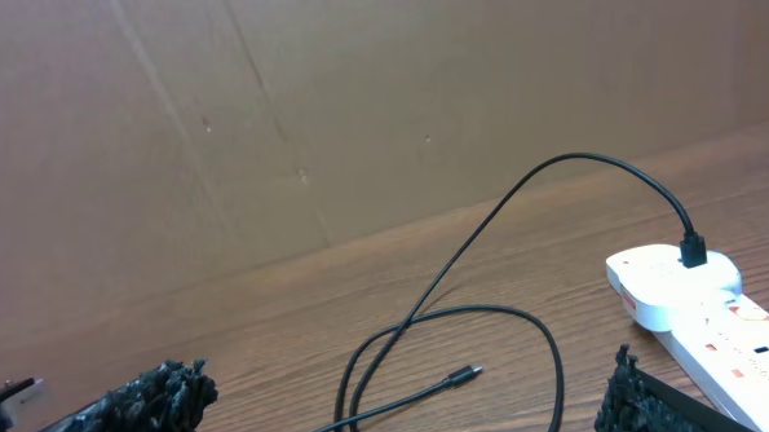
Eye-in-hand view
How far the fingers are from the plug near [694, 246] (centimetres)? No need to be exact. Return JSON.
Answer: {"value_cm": 26}
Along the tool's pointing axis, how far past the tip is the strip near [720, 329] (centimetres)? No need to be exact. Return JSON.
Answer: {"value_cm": 15}
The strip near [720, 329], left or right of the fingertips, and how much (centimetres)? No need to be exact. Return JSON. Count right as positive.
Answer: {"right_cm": 20}
